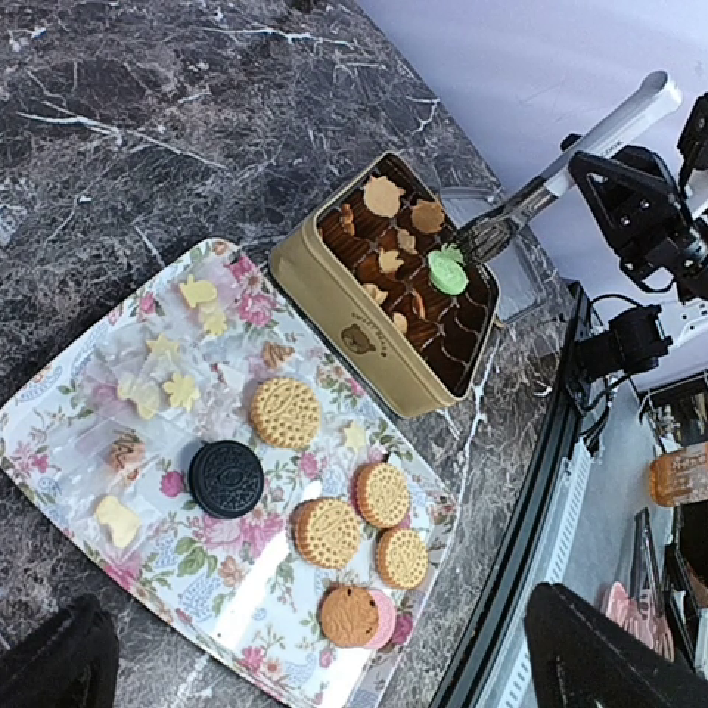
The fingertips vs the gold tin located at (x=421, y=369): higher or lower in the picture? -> The fingertips are lower in the picture.
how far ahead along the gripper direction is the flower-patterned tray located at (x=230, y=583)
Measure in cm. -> 13.2 cm.
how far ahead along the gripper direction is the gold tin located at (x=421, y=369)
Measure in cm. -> 26.9 cm.
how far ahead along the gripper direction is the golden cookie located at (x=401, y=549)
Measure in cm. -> 19.8 cm.
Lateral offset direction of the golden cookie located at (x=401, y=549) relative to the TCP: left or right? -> That's right.
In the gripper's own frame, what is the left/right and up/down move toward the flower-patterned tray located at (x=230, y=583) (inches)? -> It's 2.0 in to the left and 5.7 in down.
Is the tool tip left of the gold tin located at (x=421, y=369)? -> yes
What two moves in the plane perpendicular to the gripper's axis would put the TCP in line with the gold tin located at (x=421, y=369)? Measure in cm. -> The alignment correction needed for the gold tin located at (x=421, y=369) in the gripper's frame is 7.6 cm to the right and 7.1 cm down.
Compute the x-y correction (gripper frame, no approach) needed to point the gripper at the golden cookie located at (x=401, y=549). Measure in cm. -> In the gripper frame, pointing the fingers straight at the golden cookie located at (x=401, y=549) calls for a shift of 6.2 cm to the right and 18.3 cm down.
